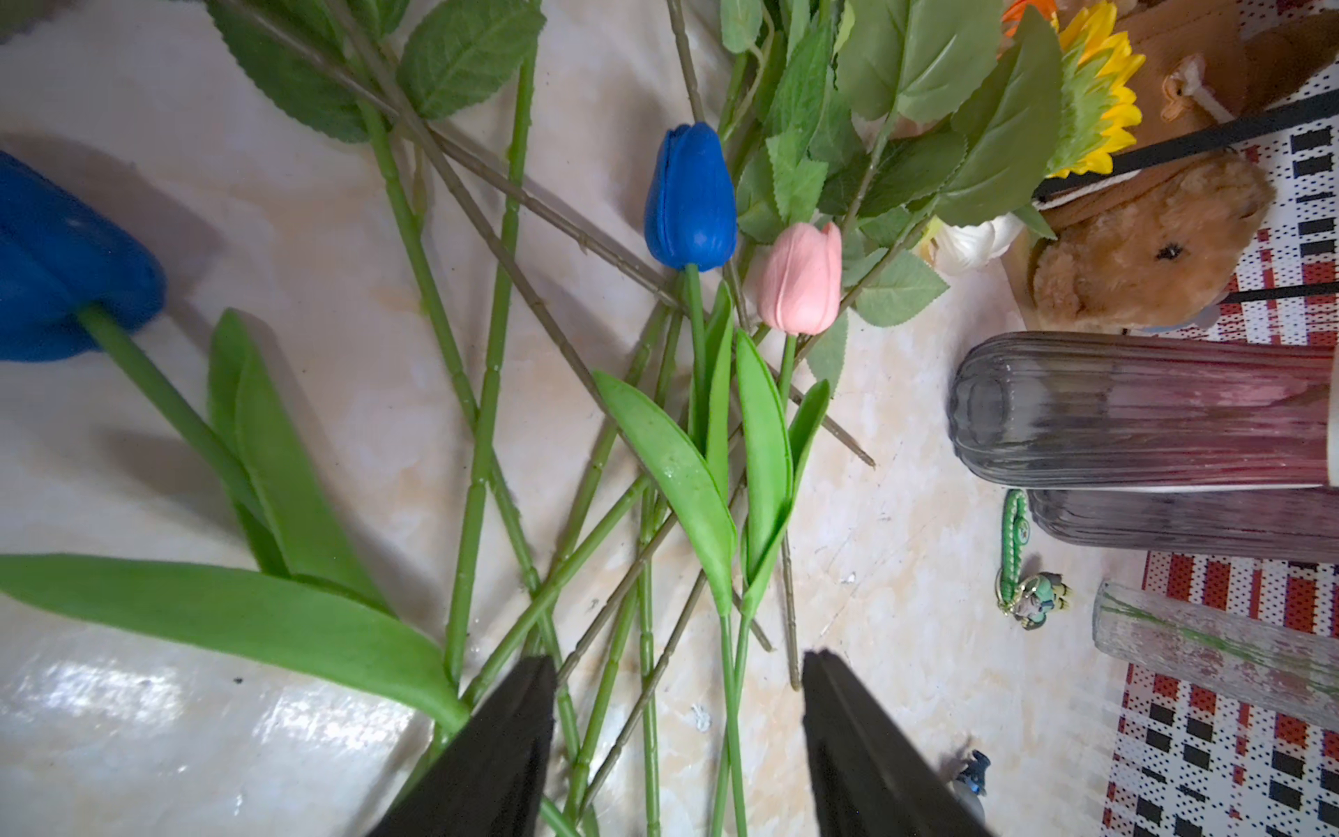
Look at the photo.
the blue tulip @ (x=692, y=197) physical width = 3.0 cm
front-most of the pink tulip @ (x=803, y=280), the blue tulip @ (x=692, y=197) = The blue tulip
the pink tulip @ (x=803, y=280) aperture needed = 3.3 cm
